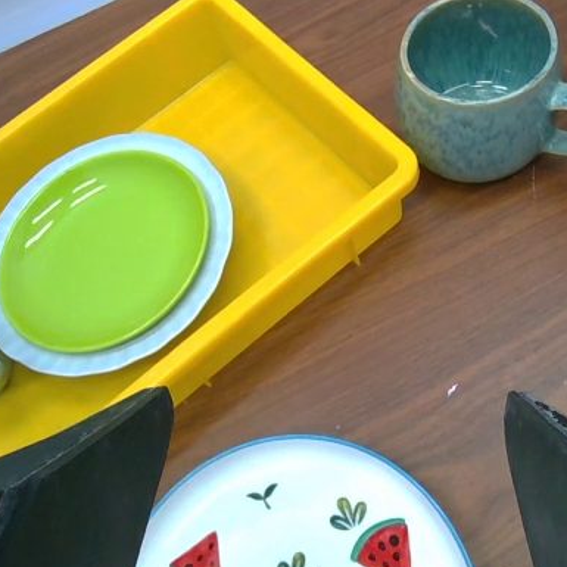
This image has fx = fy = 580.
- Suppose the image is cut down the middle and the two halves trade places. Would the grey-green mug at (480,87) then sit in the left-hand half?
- yes
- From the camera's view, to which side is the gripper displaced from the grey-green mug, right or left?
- left
